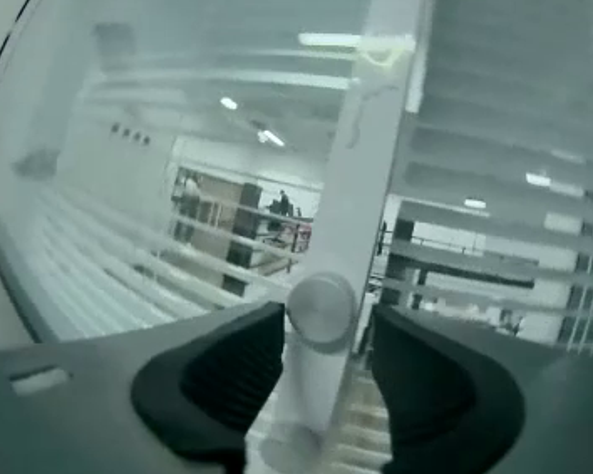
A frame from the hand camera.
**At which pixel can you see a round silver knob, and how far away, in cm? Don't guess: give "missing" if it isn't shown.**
(319, 305), 10.2 cm

